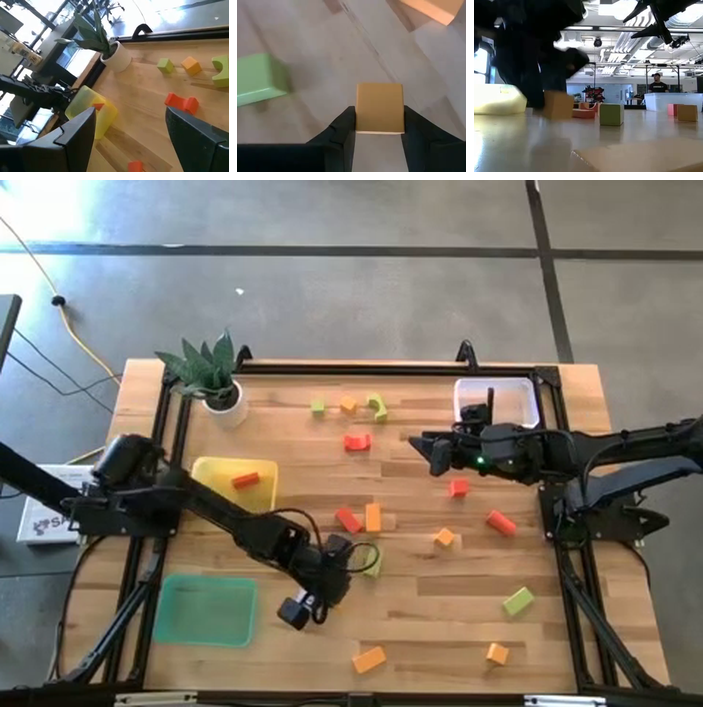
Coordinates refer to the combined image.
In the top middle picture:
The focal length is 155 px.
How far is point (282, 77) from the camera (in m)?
0.137
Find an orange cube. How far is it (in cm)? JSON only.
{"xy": [379, 107], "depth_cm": 9.6}
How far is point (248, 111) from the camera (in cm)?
13.7
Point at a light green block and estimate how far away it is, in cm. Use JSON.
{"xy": [242, 85], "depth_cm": 11.3}
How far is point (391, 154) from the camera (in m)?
0.134
